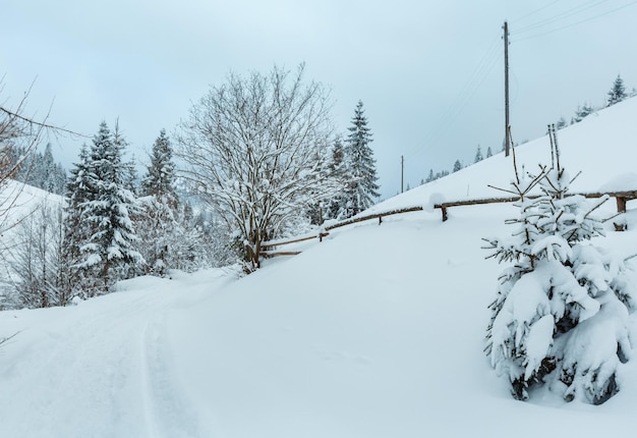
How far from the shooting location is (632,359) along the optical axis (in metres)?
2.90

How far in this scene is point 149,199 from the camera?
25.8 metres

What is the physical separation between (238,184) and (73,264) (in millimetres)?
12621

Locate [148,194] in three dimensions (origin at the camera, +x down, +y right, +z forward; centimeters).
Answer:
(-204, -1395, 2872)

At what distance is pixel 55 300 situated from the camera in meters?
16.9

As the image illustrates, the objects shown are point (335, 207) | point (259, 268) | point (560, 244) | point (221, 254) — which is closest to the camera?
point (560, 244)

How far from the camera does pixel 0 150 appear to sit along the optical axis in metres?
3.83

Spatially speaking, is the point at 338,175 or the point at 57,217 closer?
the point at 338,175

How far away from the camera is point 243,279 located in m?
11.0

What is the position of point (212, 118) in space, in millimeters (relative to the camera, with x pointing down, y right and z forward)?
(-3759, -3988, 13156)

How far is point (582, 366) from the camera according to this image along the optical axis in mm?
2934

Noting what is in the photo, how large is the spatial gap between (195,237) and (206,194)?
21.3m

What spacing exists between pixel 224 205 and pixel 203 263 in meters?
27.2

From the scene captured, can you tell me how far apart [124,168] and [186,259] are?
44.0 ft

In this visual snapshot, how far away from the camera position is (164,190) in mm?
28344

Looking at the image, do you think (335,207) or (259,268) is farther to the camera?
(335,207)

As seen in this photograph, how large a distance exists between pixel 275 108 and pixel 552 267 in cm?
1171

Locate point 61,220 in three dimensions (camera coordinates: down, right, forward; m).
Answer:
(0.08, -13.03, 17.80)

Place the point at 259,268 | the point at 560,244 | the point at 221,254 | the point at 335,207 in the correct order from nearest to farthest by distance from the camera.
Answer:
the point at 560,244 → the point at 259,268 → the point at 335,207 → the point at 221,254

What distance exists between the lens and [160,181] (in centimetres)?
2839

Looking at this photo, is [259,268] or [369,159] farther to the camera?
[369,159]

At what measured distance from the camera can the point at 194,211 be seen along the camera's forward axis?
3334 cm

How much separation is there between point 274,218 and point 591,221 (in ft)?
36.3
